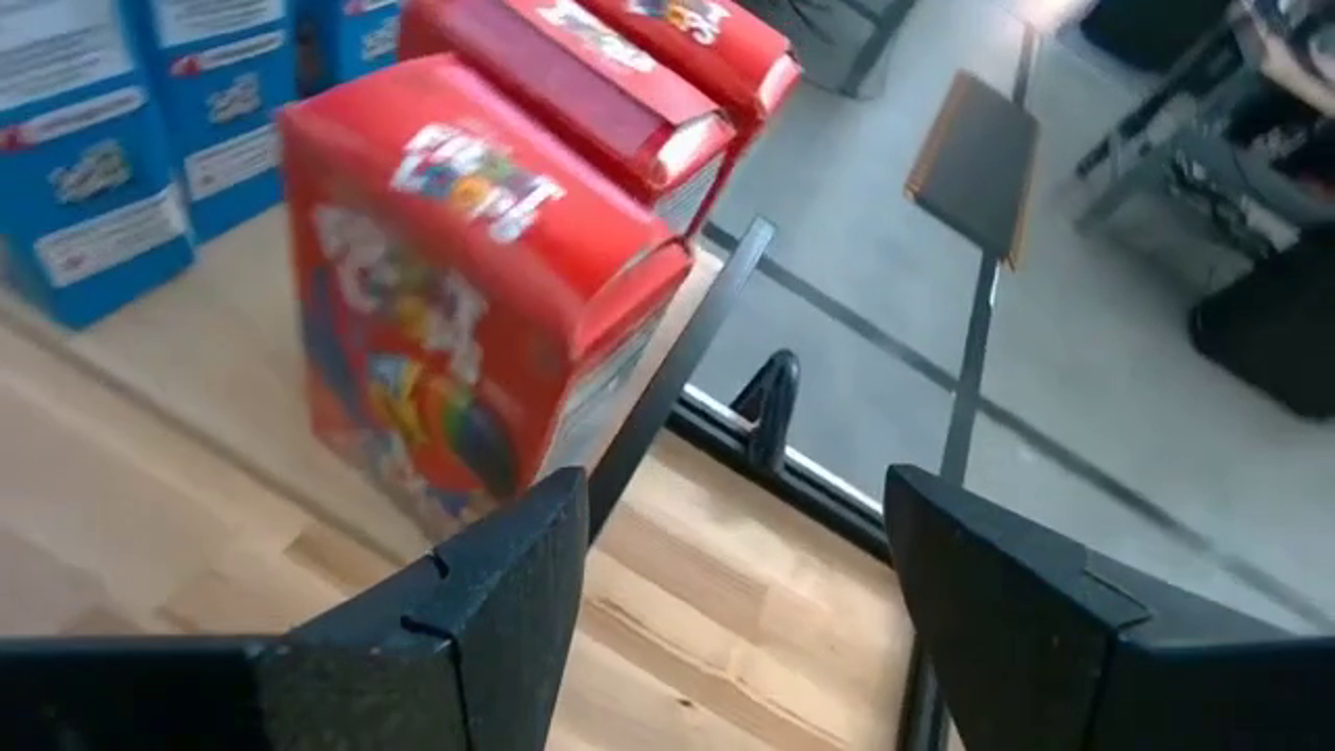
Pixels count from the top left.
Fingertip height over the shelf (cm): 27.0
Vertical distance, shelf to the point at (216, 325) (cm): 14.8
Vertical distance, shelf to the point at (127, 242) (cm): 17.5
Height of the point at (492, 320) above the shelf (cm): 25.7
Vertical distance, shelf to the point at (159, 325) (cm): 14.8
